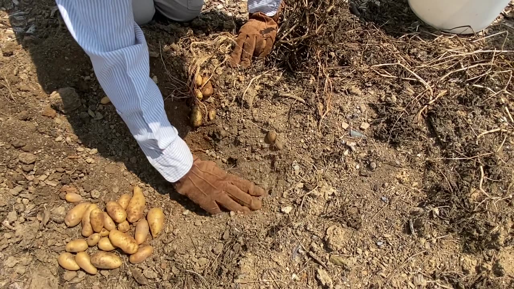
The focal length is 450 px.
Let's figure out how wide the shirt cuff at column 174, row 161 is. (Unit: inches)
3.2 inches
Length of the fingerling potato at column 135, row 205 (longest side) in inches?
3.1 inches
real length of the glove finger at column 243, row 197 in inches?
3.6 inches
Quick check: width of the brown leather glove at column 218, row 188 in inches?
3.9 inches
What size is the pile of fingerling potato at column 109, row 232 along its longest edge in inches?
9.5 inches
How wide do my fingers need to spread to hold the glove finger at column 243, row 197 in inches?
1.1 inches
